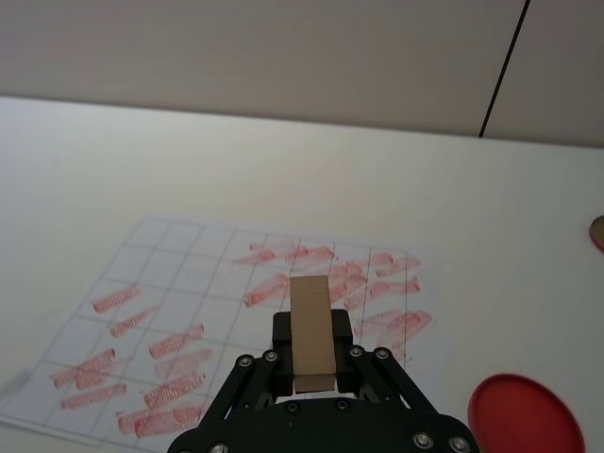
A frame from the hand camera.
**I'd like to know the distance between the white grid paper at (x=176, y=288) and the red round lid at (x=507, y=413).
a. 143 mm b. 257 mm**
b.

